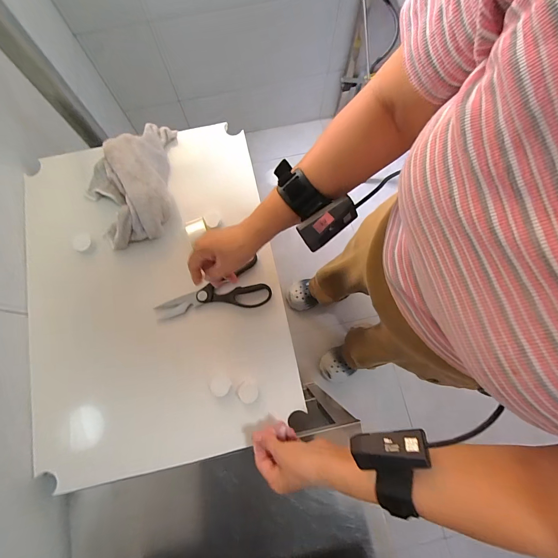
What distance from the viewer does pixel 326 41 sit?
1117 mm

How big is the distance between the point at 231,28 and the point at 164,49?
0.235 m

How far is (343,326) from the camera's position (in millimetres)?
1270

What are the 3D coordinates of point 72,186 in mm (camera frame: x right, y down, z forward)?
(-380, -171, 577)

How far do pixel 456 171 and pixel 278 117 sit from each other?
1.383 m

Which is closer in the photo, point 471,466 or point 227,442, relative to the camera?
point 471,466

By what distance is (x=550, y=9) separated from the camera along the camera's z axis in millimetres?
148

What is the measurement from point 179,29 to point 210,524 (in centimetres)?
129.9

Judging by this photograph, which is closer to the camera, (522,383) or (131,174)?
(522,383)

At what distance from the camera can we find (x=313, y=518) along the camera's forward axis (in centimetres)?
51.2

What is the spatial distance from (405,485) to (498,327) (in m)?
0.197

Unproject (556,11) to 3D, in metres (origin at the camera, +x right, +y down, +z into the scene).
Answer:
(0.130, -0.125, 0.146)

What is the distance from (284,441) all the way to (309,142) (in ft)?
4.543

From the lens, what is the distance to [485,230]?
19.8cm

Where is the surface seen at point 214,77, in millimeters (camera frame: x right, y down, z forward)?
(-243, -763, 1182)

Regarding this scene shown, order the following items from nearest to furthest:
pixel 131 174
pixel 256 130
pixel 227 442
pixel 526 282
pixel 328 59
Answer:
pixel 526 282 < pixel 227 442 < pixel 131 174 < pixel 328 59 < pixel 256 130

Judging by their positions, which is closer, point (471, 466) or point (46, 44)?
point (471, 466)

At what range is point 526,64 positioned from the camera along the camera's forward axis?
0.524ft

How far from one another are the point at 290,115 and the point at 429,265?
137.9 cm

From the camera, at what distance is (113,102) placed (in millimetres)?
1145

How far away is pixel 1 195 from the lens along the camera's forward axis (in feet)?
1.831

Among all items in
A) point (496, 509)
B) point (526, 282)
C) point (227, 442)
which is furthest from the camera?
point (227, 442)

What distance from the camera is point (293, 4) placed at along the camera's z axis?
96.6cm
